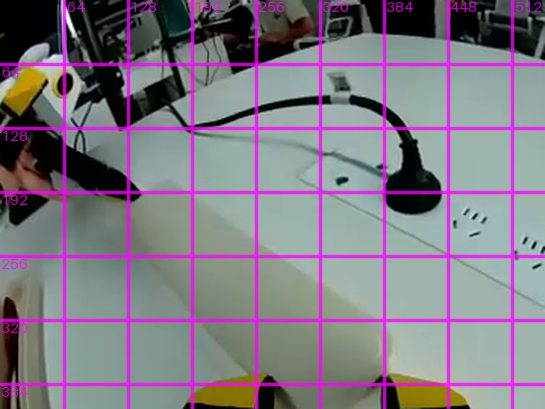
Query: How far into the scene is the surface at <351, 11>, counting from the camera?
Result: About 108.0 inches.
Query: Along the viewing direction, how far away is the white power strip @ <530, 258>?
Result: I'd say 5.0 inches.
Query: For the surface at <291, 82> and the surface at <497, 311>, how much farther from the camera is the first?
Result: The surface at <291, 82> is farther by 14.3 inches.
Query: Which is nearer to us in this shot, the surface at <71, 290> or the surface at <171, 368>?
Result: The surface at <171, 368>, it seems.
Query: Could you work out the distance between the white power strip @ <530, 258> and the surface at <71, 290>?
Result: 12.5 inches
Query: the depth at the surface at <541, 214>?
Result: The camera is 5.8 inches from the surface at <541, 214>.
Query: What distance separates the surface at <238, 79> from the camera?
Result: 23.2 inches from the camera.
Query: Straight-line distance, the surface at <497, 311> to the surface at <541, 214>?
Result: Around 3.4 inches, point to point.
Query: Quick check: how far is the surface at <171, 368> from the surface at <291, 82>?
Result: Straight line: 17.3 inches.
